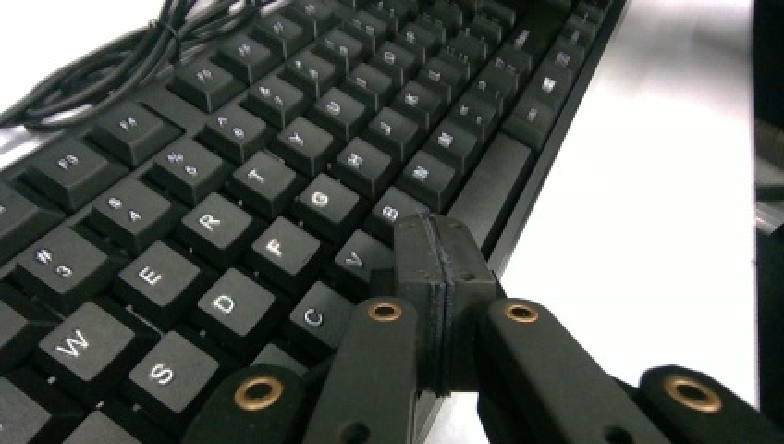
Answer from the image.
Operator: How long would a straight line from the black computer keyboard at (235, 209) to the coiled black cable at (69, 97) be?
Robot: 8.7cm.
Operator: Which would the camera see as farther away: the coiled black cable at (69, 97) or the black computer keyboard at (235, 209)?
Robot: The coiled black cable.
